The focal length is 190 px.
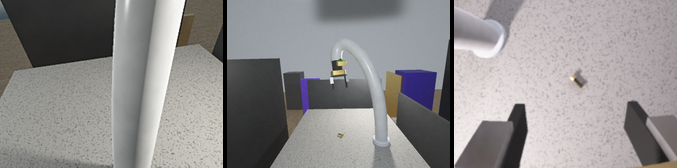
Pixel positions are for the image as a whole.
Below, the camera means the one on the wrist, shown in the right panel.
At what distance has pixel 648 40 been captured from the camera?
402mm

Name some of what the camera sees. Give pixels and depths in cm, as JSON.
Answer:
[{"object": "bolt", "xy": [576, 81], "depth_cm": 40.1}]

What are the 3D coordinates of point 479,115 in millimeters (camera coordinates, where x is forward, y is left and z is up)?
(427, 214, -78)

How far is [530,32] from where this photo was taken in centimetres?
41.0

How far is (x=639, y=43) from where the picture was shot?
403 millimetres

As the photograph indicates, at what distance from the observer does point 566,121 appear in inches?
16.54

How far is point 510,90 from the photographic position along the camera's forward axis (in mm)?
420

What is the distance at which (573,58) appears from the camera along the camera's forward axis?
41.1 cm

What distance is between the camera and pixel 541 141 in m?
0.425

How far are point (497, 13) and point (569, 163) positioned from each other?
40.1 cm

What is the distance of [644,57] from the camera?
40.4cm

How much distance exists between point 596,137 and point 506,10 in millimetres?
367

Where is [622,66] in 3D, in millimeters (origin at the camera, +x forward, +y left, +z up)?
(408, -127, 39)
